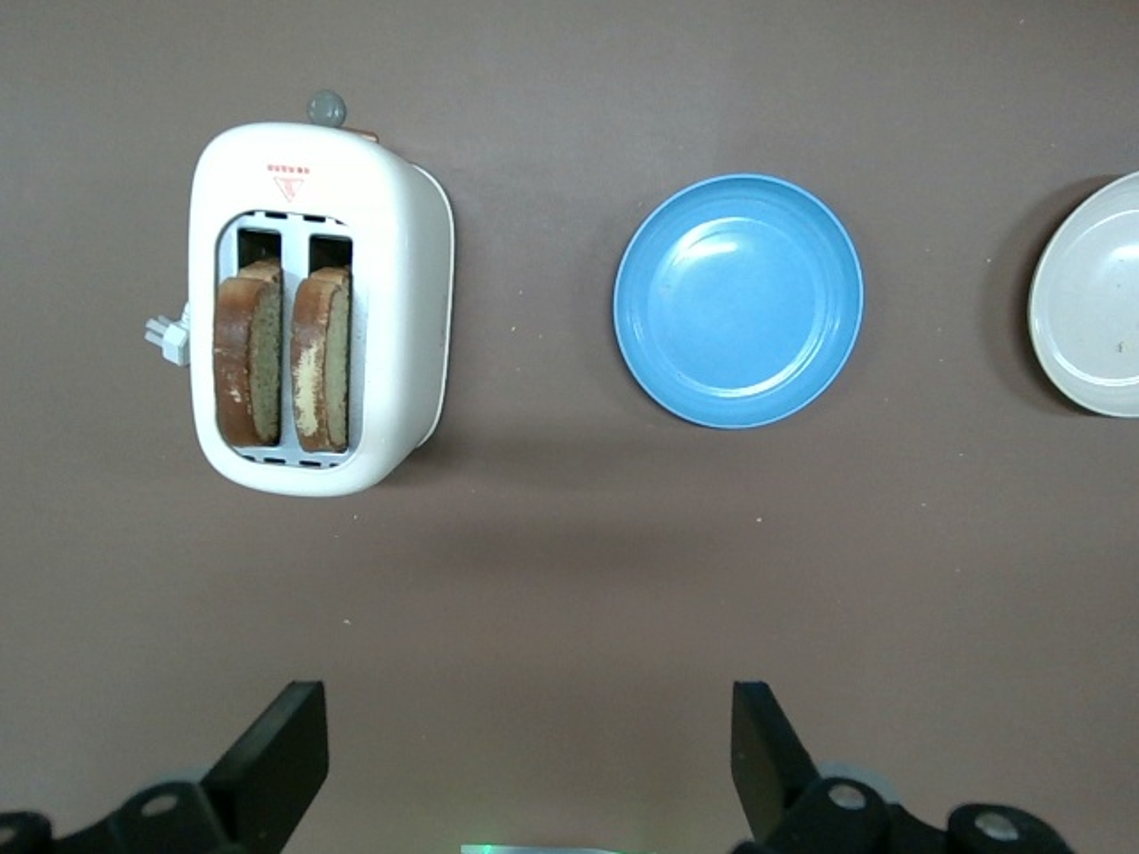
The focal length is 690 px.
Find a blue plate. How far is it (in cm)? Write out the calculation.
Position in the image: (737, 301)
Opposite edges: (738, 175), (738, 427)
Size in the image = 427 − 175 = 252 px
Actual size ≈ 19.7 cm
Depth = focal length × actual size / size in the image = 690 × 19.7 / 252 = 53.9 cm
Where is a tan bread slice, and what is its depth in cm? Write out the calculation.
Position in the image: (323, 306)
Opposite edges: (320, 269), (320, 451)
Size in the image = 451 − 269 = 182 px
Actual size ≈ 10.1 cm
Depth = focal length × actual size / size in the image = 690 × 10.1 / 182 = 38.3 cm
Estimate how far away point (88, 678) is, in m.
0.628
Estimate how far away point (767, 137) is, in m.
0.538
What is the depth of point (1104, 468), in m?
0.601
